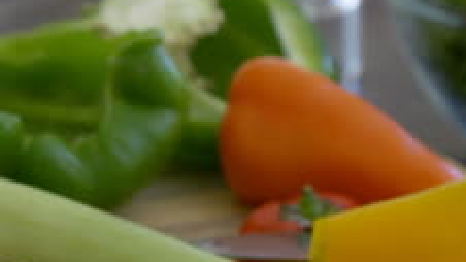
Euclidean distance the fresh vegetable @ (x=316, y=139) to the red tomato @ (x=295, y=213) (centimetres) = 4
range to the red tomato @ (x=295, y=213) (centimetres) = 96
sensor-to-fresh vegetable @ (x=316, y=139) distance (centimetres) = 100
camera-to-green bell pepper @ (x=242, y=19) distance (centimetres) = 109
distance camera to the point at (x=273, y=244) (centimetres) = 94
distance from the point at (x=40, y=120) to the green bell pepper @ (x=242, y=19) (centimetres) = 11
